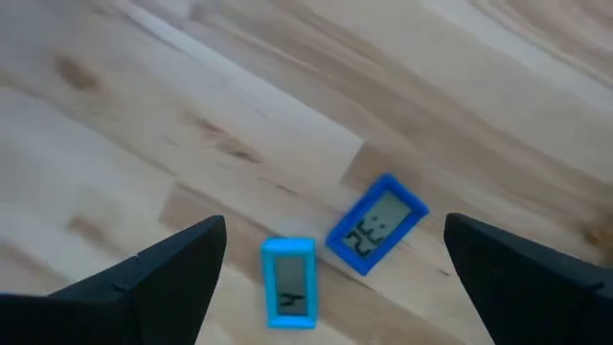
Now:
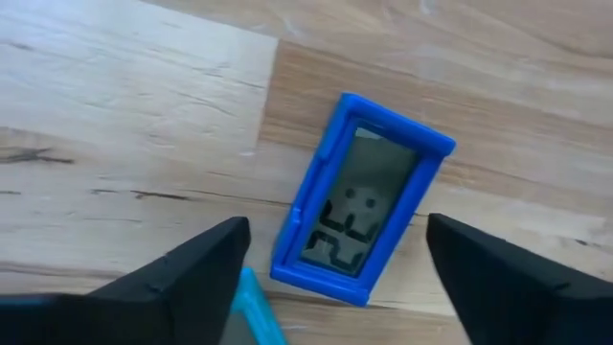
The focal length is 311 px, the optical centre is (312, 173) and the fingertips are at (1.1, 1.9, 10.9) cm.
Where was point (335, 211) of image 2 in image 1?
[364, 224]
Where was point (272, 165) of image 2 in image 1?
[342, 194]
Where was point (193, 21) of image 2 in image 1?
[331, 123]
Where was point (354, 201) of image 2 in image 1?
[375, 223]
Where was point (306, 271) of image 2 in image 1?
[343, 248]
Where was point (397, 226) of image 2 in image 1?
[391, 242]
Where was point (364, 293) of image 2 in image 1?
[366, 270]
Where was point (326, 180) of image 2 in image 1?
[365, 209]
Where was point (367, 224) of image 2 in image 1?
[377, 236]
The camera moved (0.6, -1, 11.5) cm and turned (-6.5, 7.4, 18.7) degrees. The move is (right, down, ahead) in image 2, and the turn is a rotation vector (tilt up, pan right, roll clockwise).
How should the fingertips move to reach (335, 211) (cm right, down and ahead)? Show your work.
Match in image 1: (364, 224)
Lens distortion: small
Without the rotation = (364, 224) rotated by (6.5, -7.4, -18.7) degrees = (331, 176)
Parallax in y = 176 - 211 = -35 px
Pixels from centre = 176 - 173 = 3 px
Depth = (focal length * move down - pixels from centre * move ahead) / parallax = (311 * (-1) - 3 * 11.5) / (-35) = (-311 - 34.5) / (-35) = -345.5 / (-35) = 9.9 cm
Right of the camera = (x - centre x) * depth / focal length = (335 - 312) * 9.9 / 311 = 0.7 cm
Down from the camera = (y - centre y) * depth / focal length = (211 - 173) * 9.9 / 311 = 1.2 cm
Offset = (right, down, depth) - fingertips = (0.7, 1.2, 9.9) - (1.1, 1.9, 10.9) = (-0.4, -0.7, -1.0) cm
Is that point where the fingertips would close? yes
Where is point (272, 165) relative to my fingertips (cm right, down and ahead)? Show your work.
Match in image 1: (342, 194)
Lens distortion: small
Without the rotation = (342, 194) rotated by (6.5, -7.4, -18.7) degrees = (302, 155)
Parallax in x = 302 - 272 = 30 px
Pixels from centre = 302 - 312 = -10 px
Depth = (focal length * move right - pixels from centre * move ahead) / parallax = (311 * 0.6 - (-10) * 11.5) / 30 = (186.6 - (-115)) / 30 = 301.6 / 30 = 10.1 cm
Right of the camera = (x - centre x) * depth / focal length = (272 - 312) * 10.1 / 311 = -1.3 cm
Down from the camera = (y - centre y) * depth / focal length = (165 - 173) * 10.1 / 311 = -0.3 cm
Offset = (right, down, depth) - fingertips = (-1.3, -0.3, 10.1) - (1.1, 1.9, 10.9) = (-2.4, -2.2, -0.8) cm
Is that point where the fingertips would close? no
